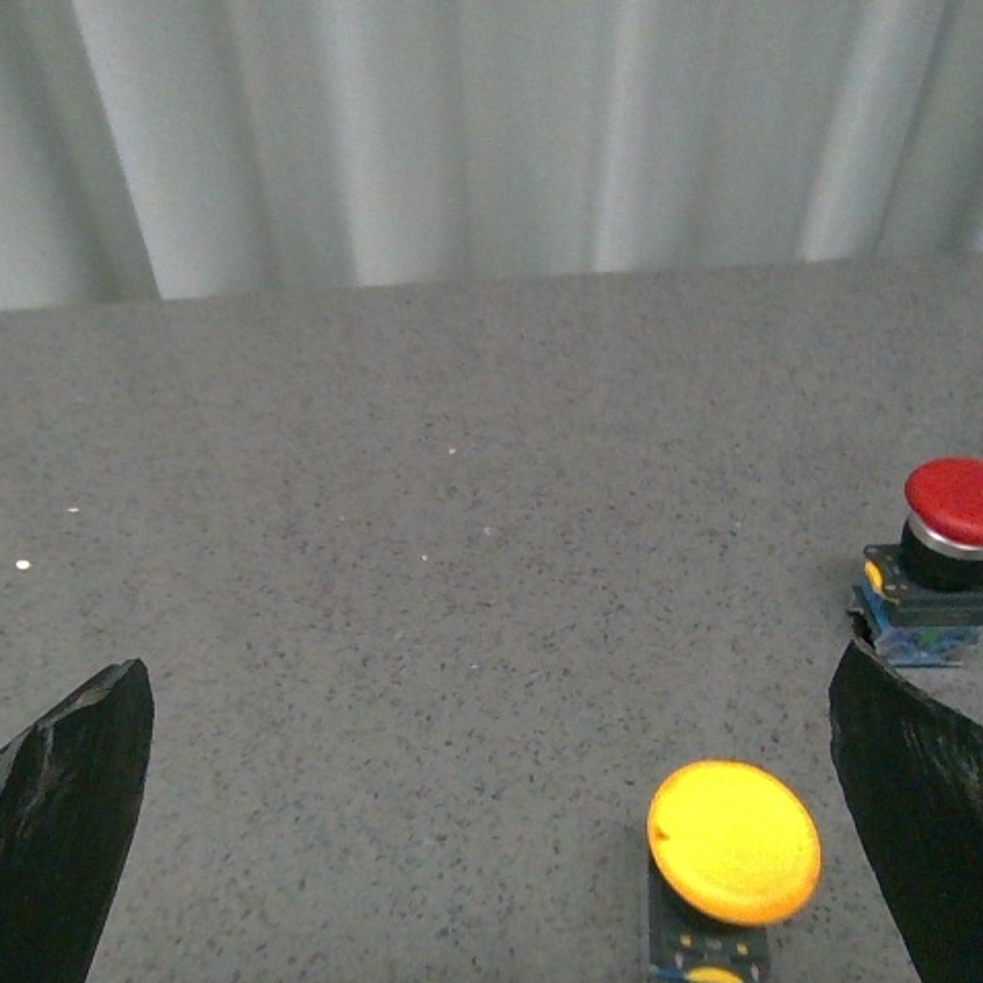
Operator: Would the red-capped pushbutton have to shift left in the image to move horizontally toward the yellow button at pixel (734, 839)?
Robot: yes
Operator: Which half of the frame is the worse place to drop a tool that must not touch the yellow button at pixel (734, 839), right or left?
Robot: right
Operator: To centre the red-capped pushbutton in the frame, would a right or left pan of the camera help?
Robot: right
